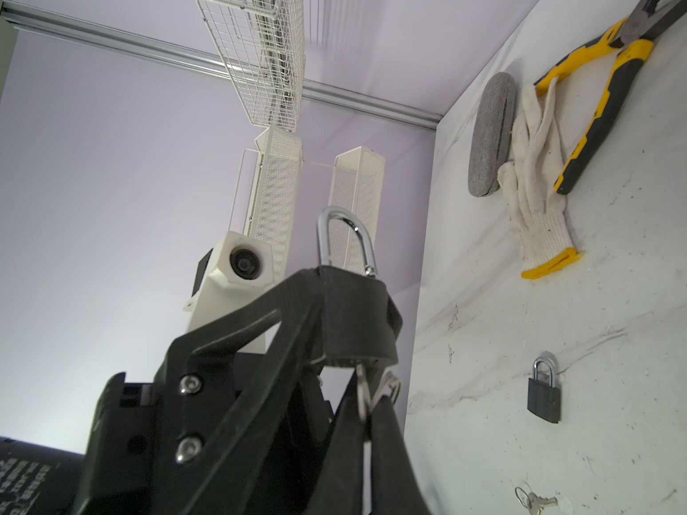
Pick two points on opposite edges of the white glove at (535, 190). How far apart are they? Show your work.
Real span ≈ 21.6 cm
Edge pixels: (521, 88), (547, 274)
Span in the image = √((547 - 521)² + (274 - 88)²) = 188 px
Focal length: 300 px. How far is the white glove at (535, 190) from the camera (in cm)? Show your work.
Distance from the camera = focal length × real span / span in the image = 300 × 21.6 / 188 = 34.5 cm
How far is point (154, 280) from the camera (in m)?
0.62
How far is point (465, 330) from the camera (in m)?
0.45
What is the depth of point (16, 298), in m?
0.58
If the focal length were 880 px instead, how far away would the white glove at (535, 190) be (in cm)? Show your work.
Distance from the camera = focal length × real span / span in the image = 880 × 21.6 / 188 = 101.1 cm
